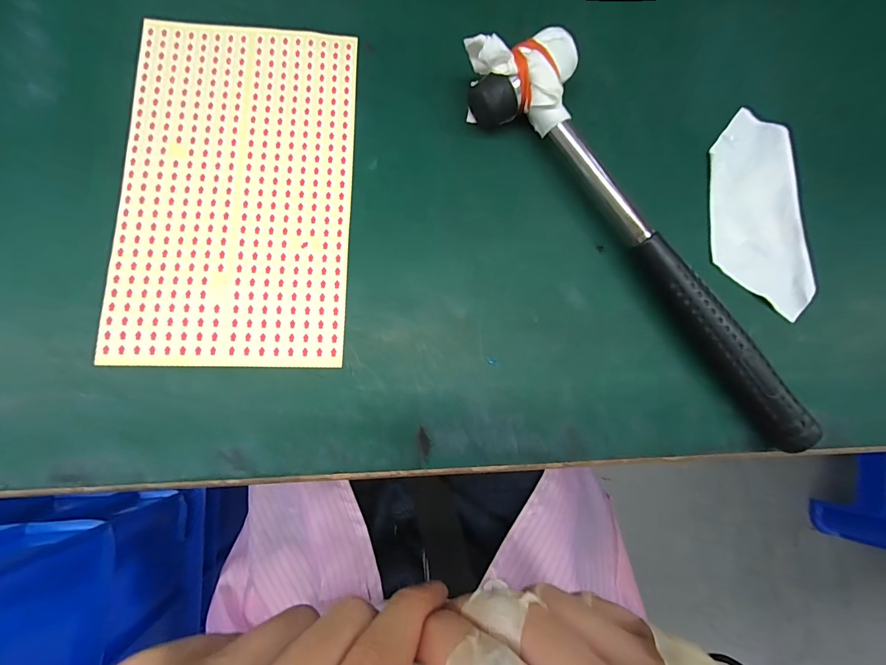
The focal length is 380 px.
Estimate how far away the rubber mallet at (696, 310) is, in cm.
20.0
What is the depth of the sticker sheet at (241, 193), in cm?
20.1
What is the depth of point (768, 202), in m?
0.22
